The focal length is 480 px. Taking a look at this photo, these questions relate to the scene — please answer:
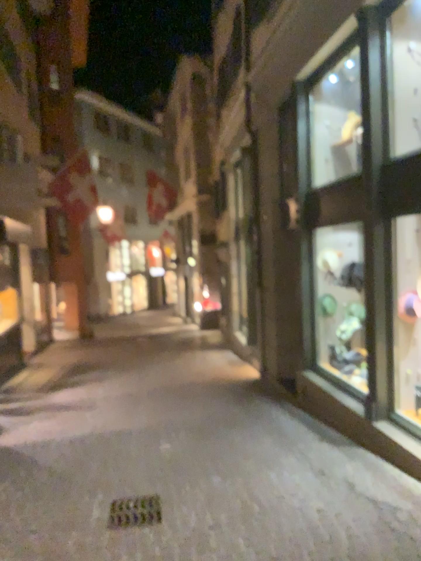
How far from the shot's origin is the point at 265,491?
12.1 ft

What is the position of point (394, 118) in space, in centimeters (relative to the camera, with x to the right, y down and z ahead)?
(171, -144, 441)

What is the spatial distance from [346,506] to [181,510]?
1.17 m

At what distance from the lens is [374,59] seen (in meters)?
4.39

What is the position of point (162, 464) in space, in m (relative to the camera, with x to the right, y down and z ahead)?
(-0.43, 1.74, 4.36)

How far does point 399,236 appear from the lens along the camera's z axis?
4.33m

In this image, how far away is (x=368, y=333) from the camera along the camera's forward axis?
15.1ft

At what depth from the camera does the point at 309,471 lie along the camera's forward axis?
4.01m

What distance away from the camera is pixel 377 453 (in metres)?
4.30

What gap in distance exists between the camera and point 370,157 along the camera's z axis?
439 cm

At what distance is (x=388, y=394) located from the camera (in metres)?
4.51

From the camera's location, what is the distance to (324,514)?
128 inches

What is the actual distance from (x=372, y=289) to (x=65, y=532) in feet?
10.6

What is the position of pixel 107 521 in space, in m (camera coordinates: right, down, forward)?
(-0.72, 1.74, 3.36)
